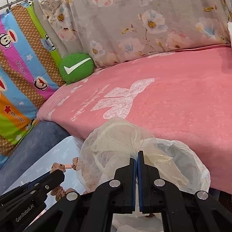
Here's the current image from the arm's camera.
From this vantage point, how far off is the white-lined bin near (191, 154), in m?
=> About 0.256 meters.
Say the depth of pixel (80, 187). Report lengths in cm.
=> Maybe 35.0 centimeters.
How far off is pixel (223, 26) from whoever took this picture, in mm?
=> It's about 439 millimeters away.
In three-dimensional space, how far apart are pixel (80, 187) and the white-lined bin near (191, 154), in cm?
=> Around 31.4 centimeters, point to point.
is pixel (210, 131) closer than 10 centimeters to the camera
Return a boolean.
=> false
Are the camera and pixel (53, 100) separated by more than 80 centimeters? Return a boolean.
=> true
